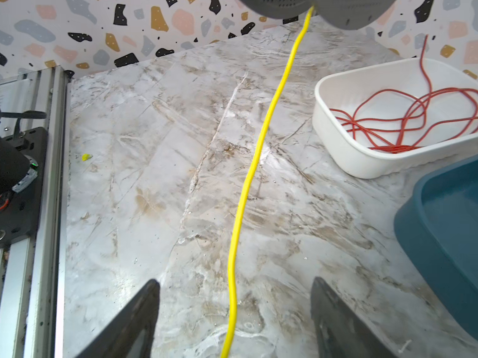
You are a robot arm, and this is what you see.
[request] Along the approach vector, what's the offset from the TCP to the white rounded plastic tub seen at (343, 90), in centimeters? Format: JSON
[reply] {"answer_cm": 30.9}
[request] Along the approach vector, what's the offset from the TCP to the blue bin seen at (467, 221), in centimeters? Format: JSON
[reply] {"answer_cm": 14.2}
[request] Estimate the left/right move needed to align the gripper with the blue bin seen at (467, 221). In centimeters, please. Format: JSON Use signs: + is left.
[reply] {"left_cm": -29.3}
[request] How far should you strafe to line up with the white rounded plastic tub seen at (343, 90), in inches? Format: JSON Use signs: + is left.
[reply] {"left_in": -7.3}
